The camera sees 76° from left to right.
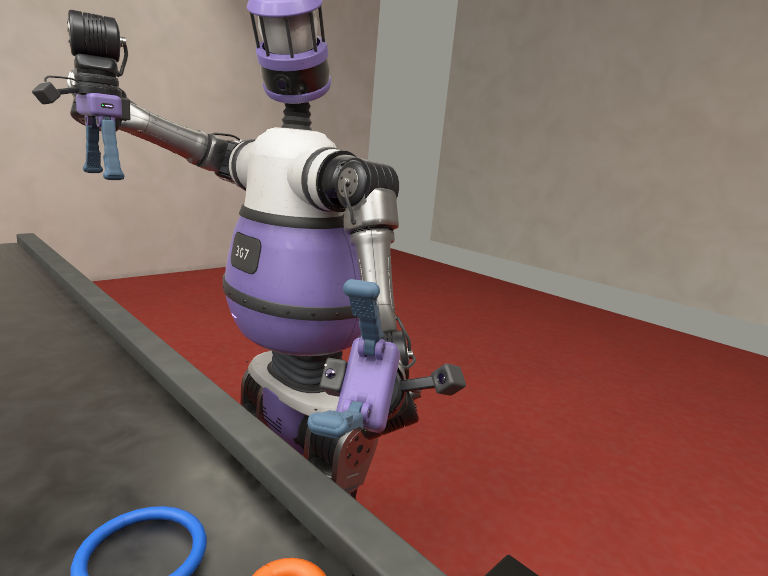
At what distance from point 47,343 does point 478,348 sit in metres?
2.970

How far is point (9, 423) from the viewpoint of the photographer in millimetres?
700

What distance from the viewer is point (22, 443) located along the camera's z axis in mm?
660

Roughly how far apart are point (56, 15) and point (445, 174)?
4.998 metres

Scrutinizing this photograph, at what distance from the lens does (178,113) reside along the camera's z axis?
4409mm

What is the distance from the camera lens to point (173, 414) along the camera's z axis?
759mm

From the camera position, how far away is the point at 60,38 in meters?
3.689

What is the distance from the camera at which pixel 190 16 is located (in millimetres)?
4272

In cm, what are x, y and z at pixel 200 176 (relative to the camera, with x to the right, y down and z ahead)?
(-173.9, -105.7, 469.3)

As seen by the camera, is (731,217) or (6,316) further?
(731,217)

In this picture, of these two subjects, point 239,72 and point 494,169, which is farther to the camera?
point 494,169

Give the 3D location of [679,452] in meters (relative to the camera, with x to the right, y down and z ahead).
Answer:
(1.487, 0.828, 2.492)

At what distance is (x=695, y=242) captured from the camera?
16.970 ft

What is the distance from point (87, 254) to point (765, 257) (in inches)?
244.57

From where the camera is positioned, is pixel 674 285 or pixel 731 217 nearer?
pixel 731 217

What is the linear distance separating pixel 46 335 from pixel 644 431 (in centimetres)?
274.9

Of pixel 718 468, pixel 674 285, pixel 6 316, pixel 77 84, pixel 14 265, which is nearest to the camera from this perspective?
pixel 77 84

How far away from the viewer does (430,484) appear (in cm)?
207.9

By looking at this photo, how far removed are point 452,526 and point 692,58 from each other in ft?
17.396

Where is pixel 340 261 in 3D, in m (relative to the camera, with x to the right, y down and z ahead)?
(-0.094, -0.058, 1.075)

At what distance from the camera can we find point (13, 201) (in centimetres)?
374.5

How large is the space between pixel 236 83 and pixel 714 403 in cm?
465.2

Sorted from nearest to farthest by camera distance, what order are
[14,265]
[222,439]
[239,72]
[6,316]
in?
[222,439] → [6,316] → [14,265] → [239,72]
